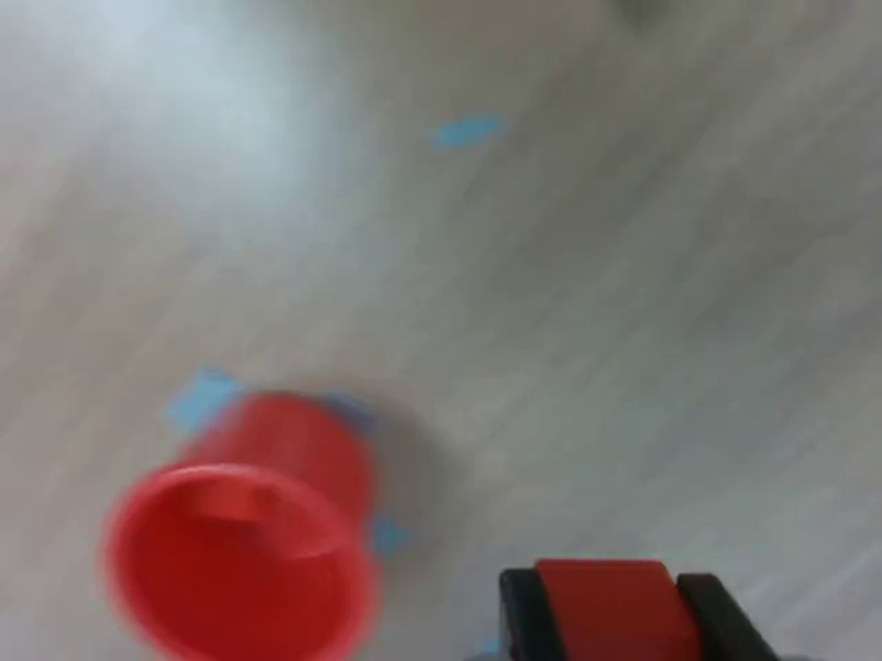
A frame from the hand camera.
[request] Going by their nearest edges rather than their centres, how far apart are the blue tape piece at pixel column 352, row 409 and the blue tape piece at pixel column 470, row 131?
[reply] 11 cm.
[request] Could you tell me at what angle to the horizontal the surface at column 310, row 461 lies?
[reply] 81 degrees.
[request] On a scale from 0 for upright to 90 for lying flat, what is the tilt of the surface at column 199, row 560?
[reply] 4 degrees.
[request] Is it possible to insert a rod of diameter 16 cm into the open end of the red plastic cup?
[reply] No.
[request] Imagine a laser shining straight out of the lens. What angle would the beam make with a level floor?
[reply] 68 degrees.
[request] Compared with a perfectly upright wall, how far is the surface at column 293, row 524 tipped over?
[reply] 81 degrees.
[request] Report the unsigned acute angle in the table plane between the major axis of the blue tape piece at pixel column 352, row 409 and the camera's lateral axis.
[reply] 40 degrees.
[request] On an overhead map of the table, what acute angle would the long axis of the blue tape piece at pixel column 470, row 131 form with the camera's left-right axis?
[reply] 12 degrees.
